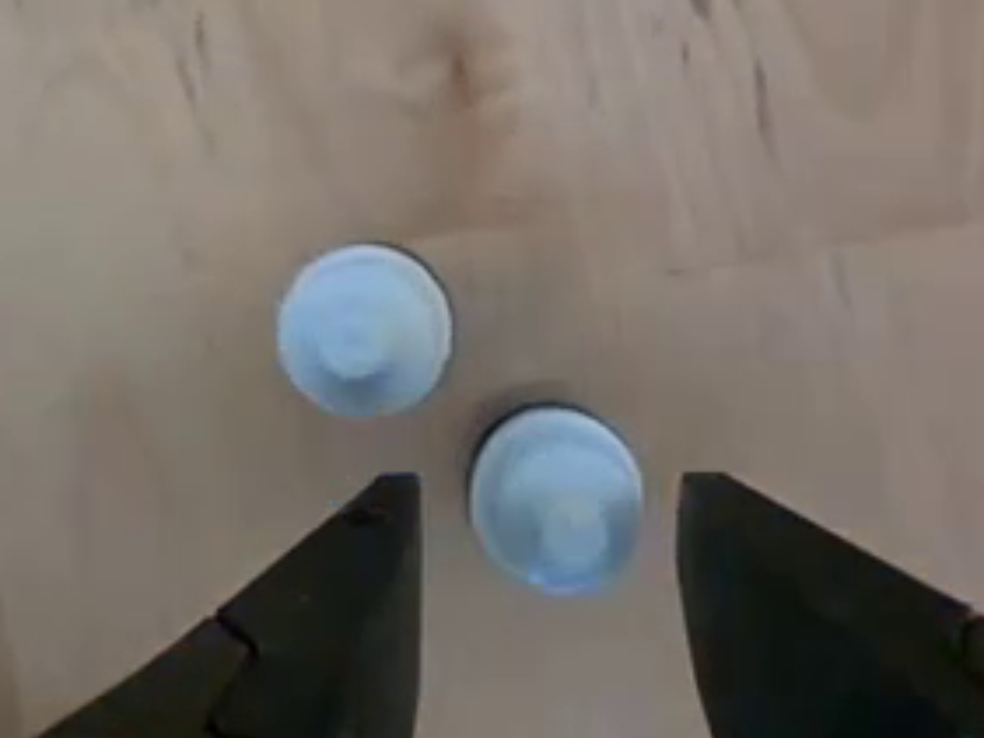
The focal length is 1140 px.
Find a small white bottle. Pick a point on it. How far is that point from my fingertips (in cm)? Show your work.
Where the fingertips would meet: at (550, 519), depth: about 10.9 cm
Small white bottle: at (551, 473), depth: about 11.4 cm
Forward = object depth - fingertip depth = 11.4 - 10.9 = 0.5 cm
Right of the fingertips: about 0.1 cm
Down from the fingertips: about -0.4 cm
Straight-line distance = sqrt(forward^2 + right^2 + down^2) = sqrt(0.5^2 + 0.1^2 + (-0.4)^2) = 0.6 cm
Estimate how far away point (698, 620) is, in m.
0.099
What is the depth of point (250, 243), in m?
0.145
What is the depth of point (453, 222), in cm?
14.4
